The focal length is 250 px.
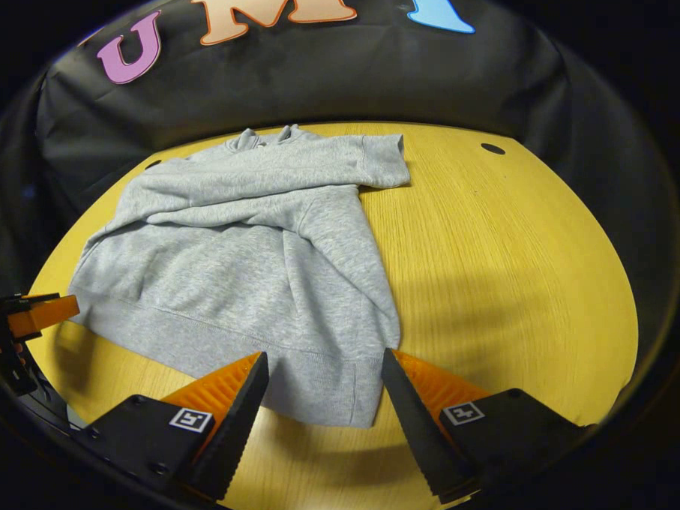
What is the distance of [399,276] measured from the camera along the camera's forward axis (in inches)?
7.24

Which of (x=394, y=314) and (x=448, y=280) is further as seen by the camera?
(x=448, y=280)

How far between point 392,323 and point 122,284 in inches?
10.61

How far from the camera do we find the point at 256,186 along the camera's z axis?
0.243 metres

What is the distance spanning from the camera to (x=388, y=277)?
7.27 inches

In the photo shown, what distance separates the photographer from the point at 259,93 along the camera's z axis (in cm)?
42.1

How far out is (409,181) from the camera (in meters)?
0.281

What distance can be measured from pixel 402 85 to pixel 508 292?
51.7 cm

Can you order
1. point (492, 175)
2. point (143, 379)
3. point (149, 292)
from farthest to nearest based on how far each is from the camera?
point (492, 175), point (149, 292), point (143, 379)

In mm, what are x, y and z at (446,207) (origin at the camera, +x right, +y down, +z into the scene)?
(118, -59, 242)

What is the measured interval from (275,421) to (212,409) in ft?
0.199

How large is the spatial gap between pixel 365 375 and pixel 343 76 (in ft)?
1.931

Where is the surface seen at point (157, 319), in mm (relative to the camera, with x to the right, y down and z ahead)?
(-157, 65, 158)

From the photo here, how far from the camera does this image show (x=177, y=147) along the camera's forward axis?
513mm

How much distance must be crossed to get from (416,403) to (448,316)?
8.9 centimetres

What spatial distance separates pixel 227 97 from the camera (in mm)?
420

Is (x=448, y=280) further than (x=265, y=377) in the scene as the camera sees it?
Yes

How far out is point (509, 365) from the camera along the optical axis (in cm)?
12.3

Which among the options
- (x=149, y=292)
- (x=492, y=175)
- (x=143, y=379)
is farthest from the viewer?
(x=492, y=175)

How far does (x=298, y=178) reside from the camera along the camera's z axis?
244mm

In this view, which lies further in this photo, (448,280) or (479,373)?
(448,280)

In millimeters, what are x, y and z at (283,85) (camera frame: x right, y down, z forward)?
(-119, -441, 408)

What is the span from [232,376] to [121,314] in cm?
16.5
